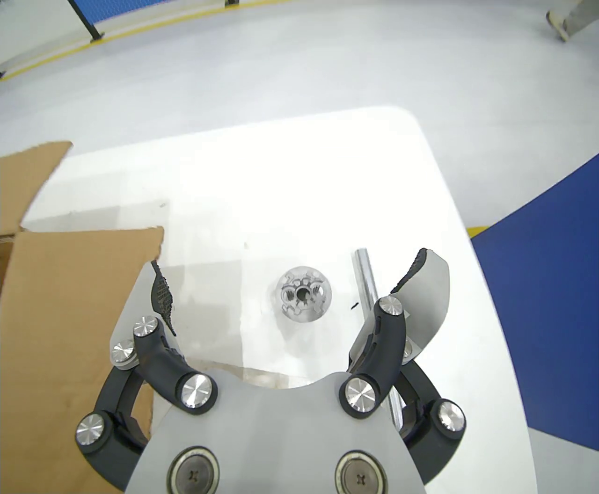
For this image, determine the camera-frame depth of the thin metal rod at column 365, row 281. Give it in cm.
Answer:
27.6 cm
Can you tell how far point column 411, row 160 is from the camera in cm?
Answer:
33.5 cm
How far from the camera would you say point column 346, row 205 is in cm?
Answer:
32.2 cm
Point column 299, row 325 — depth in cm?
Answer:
27.6 cm
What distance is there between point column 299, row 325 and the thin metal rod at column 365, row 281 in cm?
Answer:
9.8 cm
